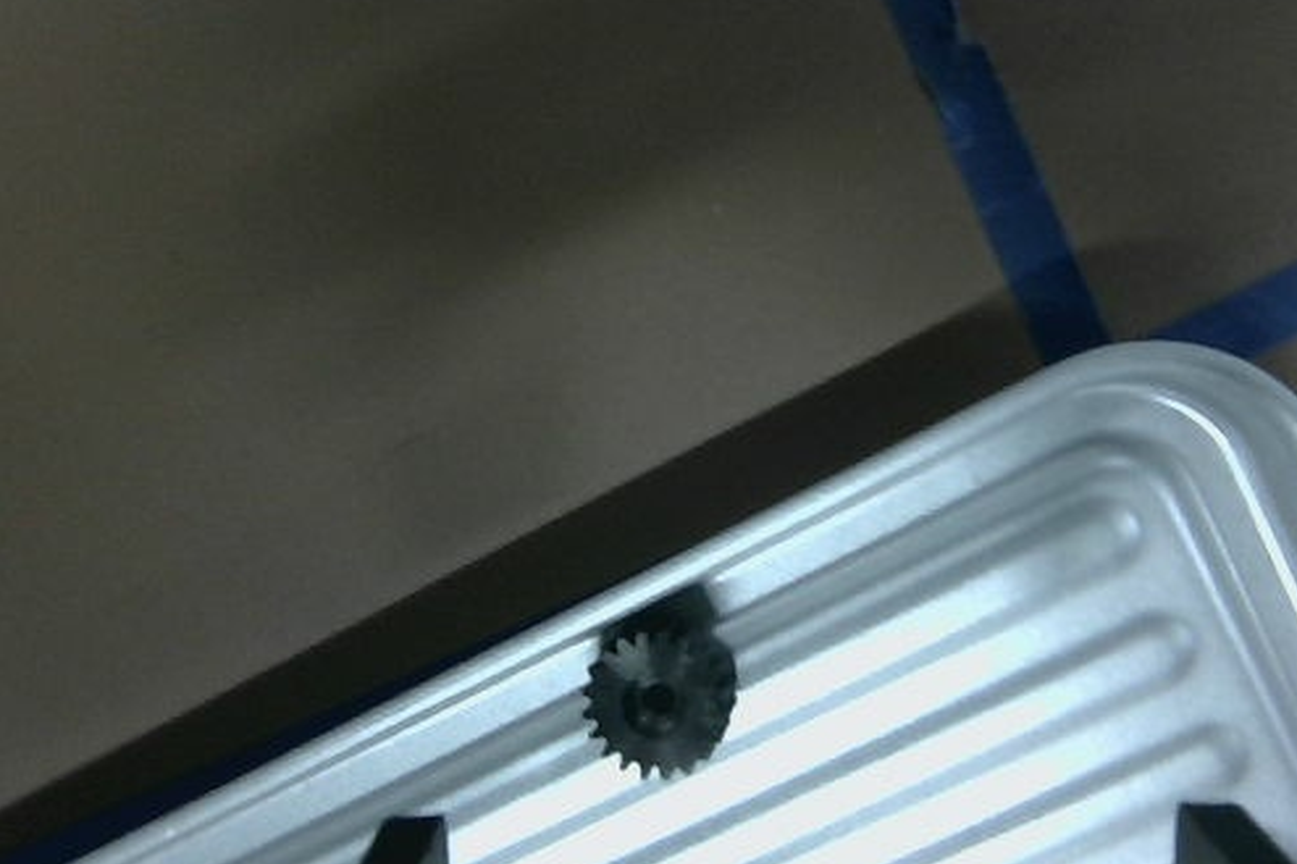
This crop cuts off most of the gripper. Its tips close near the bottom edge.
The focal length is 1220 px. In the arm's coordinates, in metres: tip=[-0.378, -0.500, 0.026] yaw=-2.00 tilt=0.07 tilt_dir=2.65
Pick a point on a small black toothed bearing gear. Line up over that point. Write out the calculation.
Small black toothed bearing gear: at (660, 691)
Where the gripper would land: (791, 736)
Error right in the picture ≈ -0.019 m
Error up in the picture ≈ 0.012 m
Picture right, in the arm's axes = (cos(yaw), sin(yaw)) = (cos(-2.00), sin(-2.00)) = (-0.416, -0.909)
Picture up, in the arm's axes = (-sin(yaw), cos(yaw)) = (0.909, -0.416)
Move = error right × picture right + error up × picture up = -0.019 × (-0.416, -0.909) + 0.012 × (0.909, -0.416) = (0.019, 0.012) m
Target = tip + move = (-0.378, -0.500) + (0.019, 0.012) = (-0.359, -0.488) m
Length of the move = √(0.019² + 0.012²) = 0.022 m
Lined up to begin with (within 0.02 m)? 0.022 ≥ 0.02, so no
